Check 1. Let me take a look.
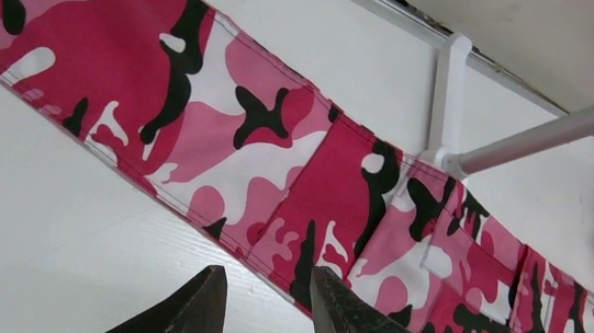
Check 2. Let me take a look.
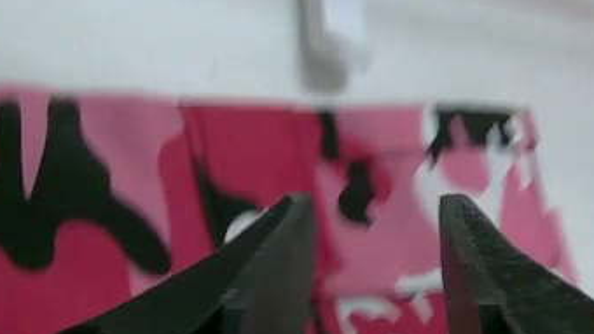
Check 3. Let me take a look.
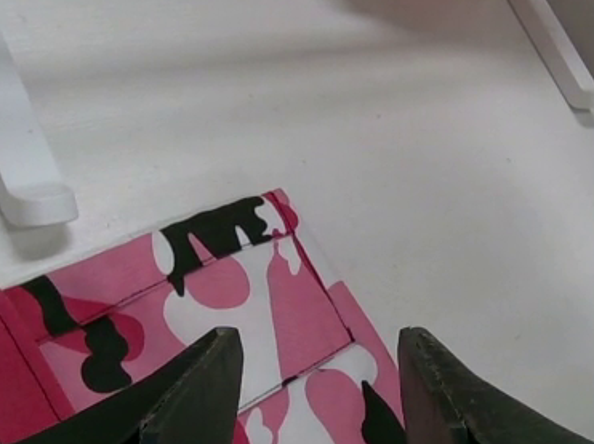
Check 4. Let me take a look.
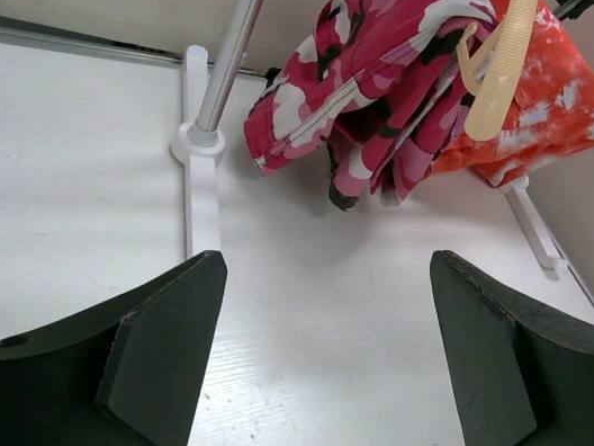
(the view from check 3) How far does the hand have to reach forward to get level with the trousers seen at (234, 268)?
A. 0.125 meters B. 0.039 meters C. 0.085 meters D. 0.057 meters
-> A
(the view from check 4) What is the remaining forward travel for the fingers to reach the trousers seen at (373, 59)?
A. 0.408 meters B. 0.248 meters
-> B
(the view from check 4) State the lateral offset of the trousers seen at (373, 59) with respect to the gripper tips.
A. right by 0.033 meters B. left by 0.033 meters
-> A
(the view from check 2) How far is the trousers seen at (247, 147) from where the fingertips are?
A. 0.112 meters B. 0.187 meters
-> B
